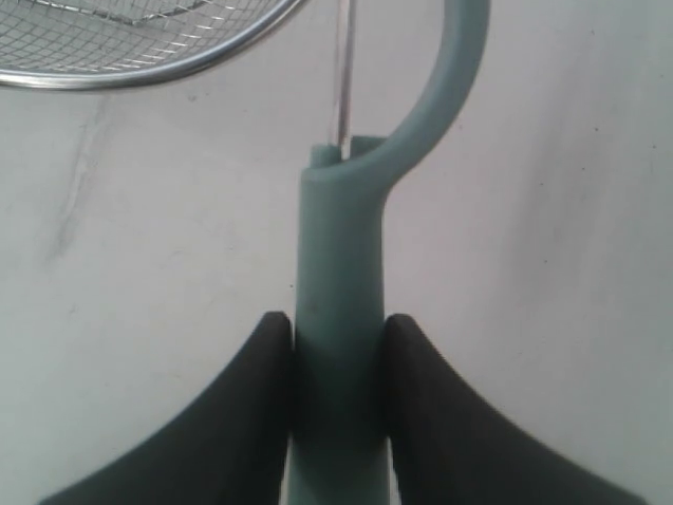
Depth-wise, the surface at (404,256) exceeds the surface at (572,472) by 17.6 centimeters.
